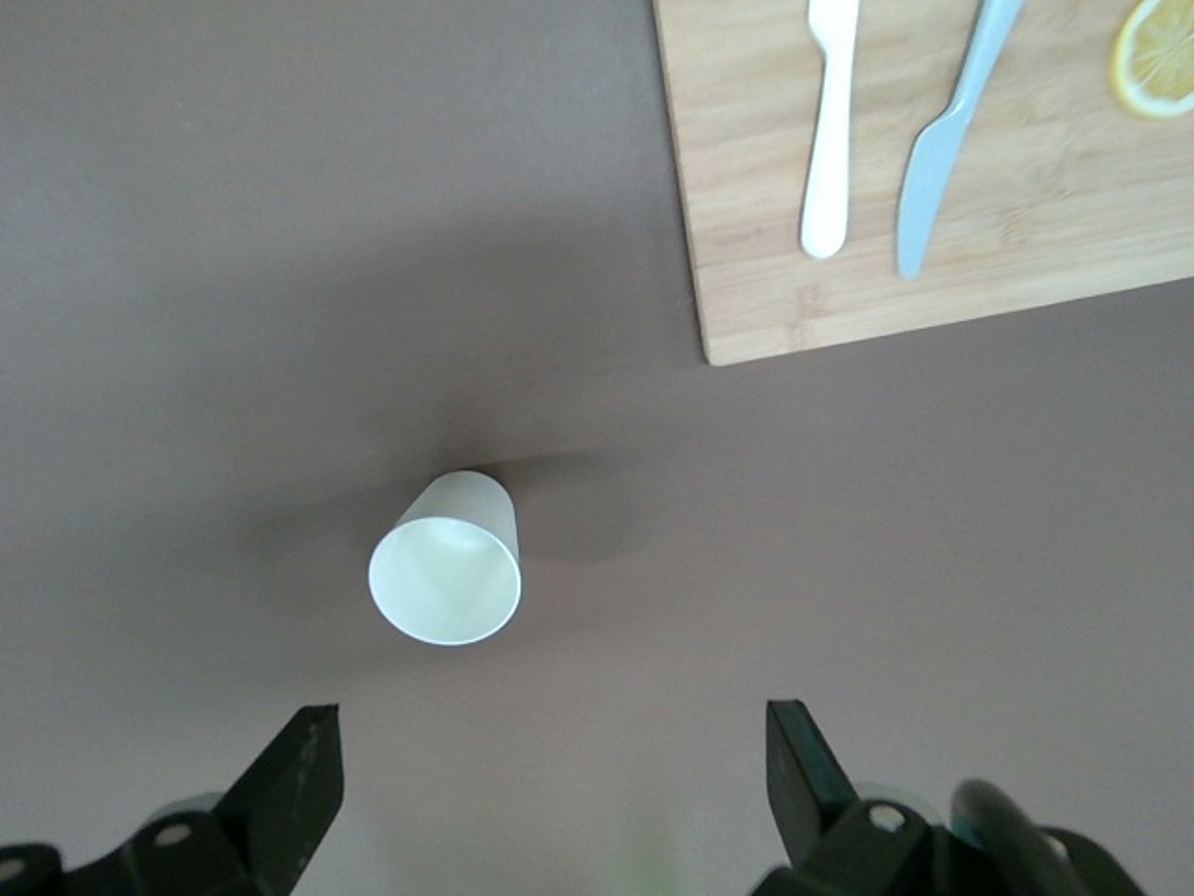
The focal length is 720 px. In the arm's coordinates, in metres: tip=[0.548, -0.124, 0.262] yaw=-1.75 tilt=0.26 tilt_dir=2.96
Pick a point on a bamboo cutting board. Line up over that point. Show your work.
Bamboo cutting board: at (896, 168)
Spot straight below the gripper: (576, 386)
Error right in the picture ~ 0.163 m
Error up in the picture ~ 0.115 m
Picture right, in the arm's axes = (cos(yaw), sin(yaw)) = (cos(-1.75), sin(-1.75)) = (-0.178, -0.984)
Picture up, in the arm's axes = (-sin(yaw), cos(yaw)) = (0.984, -0.178)
Move = error right * picture right + error up * picture up = 0.163 * (-0.178, -0.984) + 0.115 * (0.984, -0.178) = (0.084, -0.181) m
Target = tip + move = (0.548, -0.124) + (0.084, -0.181) = (0.632, -0.305) m
Length of the move = sqrt(0.084**2 + (-0.181)**2) = 0.200 m
Lined up to begin with (within 0.02 m)? 0.200 >= 0.02, so no
